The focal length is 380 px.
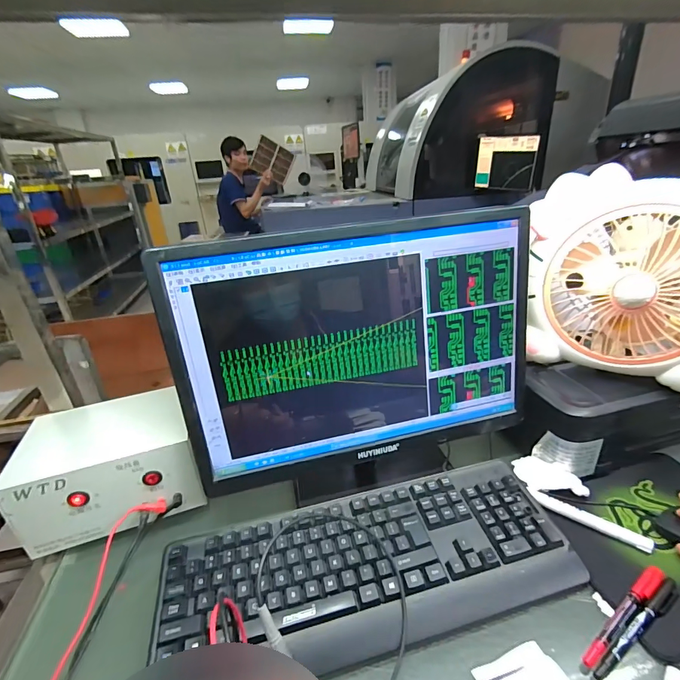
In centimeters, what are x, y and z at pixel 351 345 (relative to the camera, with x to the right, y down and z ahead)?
(1.4, 0.8, 45.5)

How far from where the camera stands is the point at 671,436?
584 mm

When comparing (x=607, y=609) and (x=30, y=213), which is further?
(x=30, y=213)

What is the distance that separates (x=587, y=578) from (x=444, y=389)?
25.1 cm

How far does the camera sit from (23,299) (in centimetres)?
49.5

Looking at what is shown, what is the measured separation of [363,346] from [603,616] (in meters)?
0.366

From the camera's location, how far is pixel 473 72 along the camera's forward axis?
229.2 cm

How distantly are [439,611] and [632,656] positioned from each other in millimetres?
170

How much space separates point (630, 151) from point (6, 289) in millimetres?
2528

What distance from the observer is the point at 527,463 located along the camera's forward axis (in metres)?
0.534

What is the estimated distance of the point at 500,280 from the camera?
0.476 meters

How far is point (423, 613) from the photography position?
0.381 meters

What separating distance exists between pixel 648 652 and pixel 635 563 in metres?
0.102

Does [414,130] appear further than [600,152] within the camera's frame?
Yes

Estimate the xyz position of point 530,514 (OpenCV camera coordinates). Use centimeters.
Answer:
(23.0, 21.1, 44.6)

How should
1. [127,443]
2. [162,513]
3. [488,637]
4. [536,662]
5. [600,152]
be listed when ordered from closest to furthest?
[536,662]
[488,637]
[162,513]
[127,443]
[600,152]

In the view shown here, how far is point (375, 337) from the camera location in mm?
460

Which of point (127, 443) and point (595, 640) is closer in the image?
point (595, 640)

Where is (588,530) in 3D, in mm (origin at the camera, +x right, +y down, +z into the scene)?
(301, 230, 444)

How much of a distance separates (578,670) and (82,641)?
18.80 inches

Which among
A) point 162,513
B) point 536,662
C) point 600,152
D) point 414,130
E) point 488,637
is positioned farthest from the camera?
point 414,130

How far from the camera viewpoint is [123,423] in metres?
0.637

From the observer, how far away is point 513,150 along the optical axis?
2148 mm
